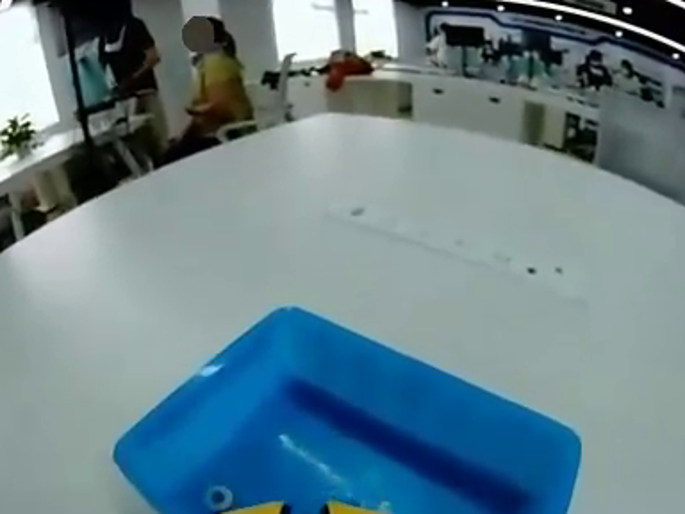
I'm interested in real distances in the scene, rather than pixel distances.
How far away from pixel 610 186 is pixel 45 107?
4597 millimetres

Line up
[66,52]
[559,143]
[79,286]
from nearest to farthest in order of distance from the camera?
[79,286], [66,52], [559,143]

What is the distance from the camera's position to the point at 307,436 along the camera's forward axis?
0.612 ft

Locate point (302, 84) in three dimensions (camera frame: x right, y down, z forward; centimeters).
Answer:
(-28.9, -142.6, 286.5)

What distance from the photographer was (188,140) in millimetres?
1864

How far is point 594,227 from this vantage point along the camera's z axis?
423 millimetres

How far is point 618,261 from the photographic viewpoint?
35.1cm

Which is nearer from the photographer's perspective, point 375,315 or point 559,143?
point 375,315

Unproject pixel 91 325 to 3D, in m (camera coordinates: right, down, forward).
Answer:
(-0.220, 0.054, 0.276)

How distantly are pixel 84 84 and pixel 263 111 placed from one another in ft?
3.52

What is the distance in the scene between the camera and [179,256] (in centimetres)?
37.1

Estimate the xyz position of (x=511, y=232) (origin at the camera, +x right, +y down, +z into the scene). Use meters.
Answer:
(0.189, -0.032, 0.394)

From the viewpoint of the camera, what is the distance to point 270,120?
1.93 meters

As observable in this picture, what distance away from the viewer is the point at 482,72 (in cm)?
472.4

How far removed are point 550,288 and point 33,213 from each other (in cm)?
223.0

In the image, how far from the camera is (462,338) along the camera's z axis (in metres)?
0.26

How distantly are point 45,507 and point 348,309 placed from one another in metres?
0.26

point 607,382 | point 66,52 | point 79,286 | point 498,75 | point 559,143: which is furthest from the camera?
point 498,75

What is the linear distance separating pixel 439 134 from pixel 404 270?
575 mm

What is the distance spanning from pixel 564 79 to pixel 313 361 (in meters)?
5.36

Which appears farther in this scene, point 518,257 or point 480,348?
point 518,257

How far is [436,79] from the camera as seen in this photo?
2325 millimetres

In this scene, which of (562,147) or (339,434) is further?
(562,147)
